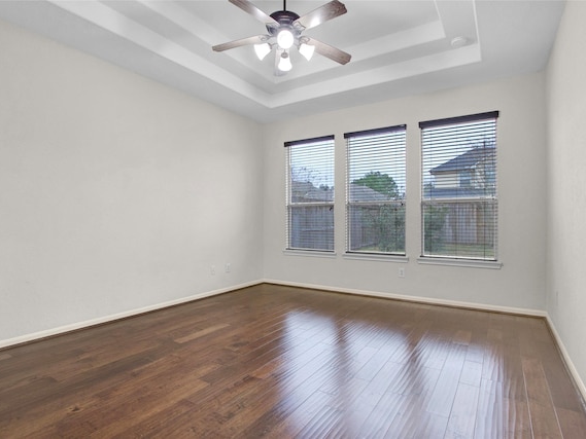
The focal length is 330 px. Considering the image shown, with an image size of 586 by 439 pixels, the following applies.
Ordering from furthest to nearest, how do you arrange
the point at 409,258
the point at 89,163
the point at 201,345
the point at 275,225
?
the point at 275,225, the point at 409,258, the point at 89,163, the point at 201,345

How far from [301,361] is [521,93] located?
3787 millimetres

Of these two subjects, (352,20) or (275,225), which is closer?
(352,20)

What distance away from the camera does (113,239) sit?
365 centimetres

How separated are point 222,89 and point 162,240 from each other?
208 centimetres

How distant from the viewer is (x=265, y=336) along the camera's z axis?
10.1ft

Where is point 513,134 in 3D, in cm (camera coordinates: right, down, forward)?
(256, -99, 371)

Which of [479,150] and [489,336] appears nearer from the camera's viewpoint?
[489,336]

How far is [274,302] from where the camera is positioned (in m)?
4.35

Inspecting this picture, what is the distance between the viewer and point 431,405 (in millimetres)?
1890

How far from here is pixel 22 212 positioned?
2.98 m

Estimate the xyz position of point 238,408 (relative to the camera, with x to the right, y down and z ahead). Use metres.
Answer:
(-0.31, 1.09, 1.90)

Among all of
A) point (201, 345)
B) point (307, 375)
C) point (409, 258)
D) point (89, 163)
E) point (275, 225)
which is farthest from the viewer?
point (275, 225)

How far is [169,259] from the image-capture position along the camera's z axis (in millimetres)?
4227

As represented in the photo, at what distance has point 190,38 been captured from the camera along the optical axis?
11.4ft

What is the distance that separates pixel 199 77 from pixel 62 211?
81.6 inches

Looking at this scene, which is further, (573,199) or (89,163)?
(89,163)

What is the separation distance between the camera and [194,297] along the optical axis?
14.9ft

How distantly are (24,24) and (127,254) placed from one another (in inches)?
90.2

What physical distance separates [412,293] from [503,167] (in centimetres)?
192

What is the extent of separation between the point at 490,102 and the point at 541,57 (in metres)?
0.67

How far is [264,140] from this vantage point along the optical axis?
5.79 m

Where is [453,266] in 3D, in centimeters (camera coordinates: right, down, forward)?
(203, 60, 406)
